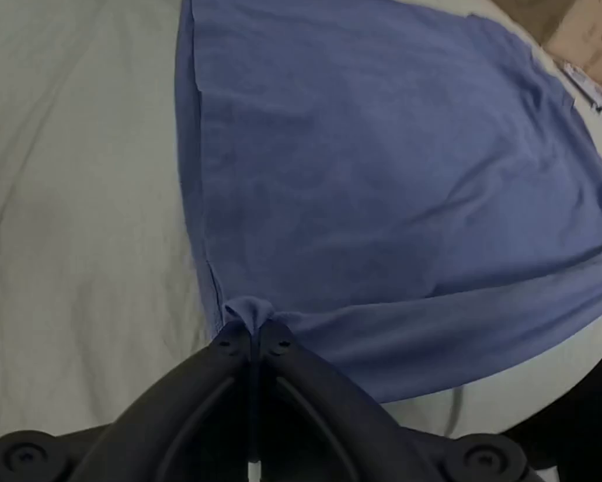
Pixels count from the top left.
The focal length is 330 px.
Could you estimate how far point (275, 38) is from the camera? Use centimeters. Answer in JSON.
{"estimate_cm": 26.7}
Could you estimate how far point (418, 84) is from the camera? Use centimeters. Answer in JSON.
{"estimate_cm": 29.5}
Could you estimate how far point (340, 454) is from the camera? Use centimeters. Answer in JSON.
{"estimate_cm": 5.9}
Could you estimate how far point (160, 272) is from the camera? Use centimeters. Answer in JSON.
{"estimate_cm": 16.6}
Could you estimate how far point (361, 132) is from the camera? Use centimeters. Answer in JSON.
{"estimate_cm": 24.1}
Could you estimate how far point (227, 92) is from the camera? Use centimeters. Answer in JSON.
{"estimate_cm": 22.2}
How long would a straight line from point (160, 272) to point (18, 241) be? Use centimeters. Answer in JSON.
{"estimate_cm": 8.9}
From point (418, 84), how far is point (340, 454)? Use centimeters. Answer in JSON.
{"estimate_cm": 32.5}
